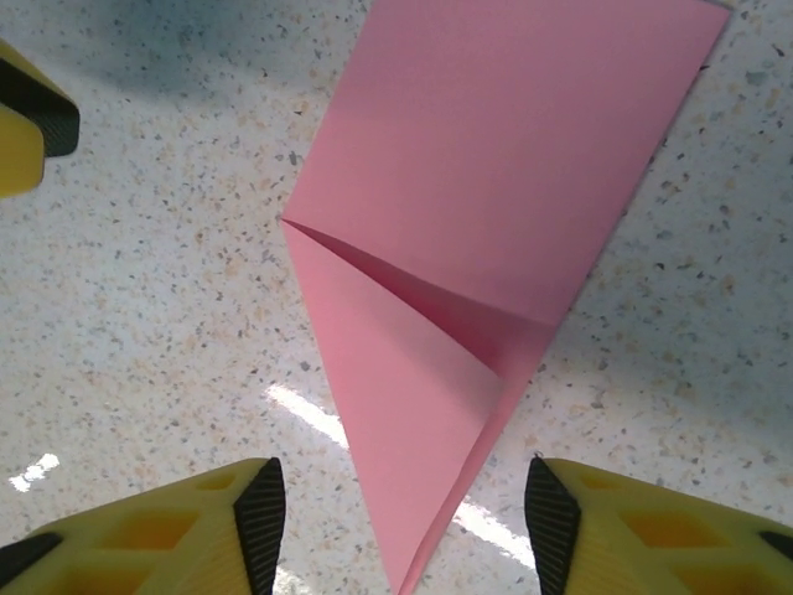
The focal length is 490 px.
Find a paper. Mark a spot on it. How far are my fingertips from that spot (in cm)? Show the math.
Where the fingertips would meet: at (405, 482), depth: about 9.3 cm
Paper: at (491, 130), depth: about 14.6 cm
Ahead = object depth - fingertip depth = 14.6 - 9.3 = 5.3 cm
Right of the fingertips: about 2.7 cm
Down from the fingertips: about -8.6 cm
Straight-line distance = sqrt(ahead^2 + right^2 + down^2) = sqrt(5.3^2 + 2.7^2 + (-8.6)^2) = 10.5 cm
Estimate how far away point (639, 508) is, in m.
0.07
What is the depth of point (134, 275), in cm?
20.7
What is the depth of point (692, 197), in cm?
12.7
